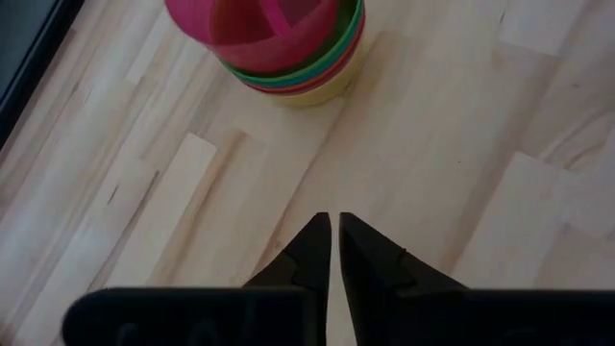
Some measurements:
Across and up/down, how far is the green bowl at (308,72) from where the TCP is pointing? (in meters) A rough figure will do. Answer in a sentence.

Aiming the tool tip at the green bowl without moving forward requires 0.01 meters to the left and 0.05 meters up.

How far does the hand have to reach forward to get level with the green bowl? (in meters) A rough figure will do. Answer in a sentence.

Along where the gripper points, the separation between its tips and the green bowl is 0.14 meters.

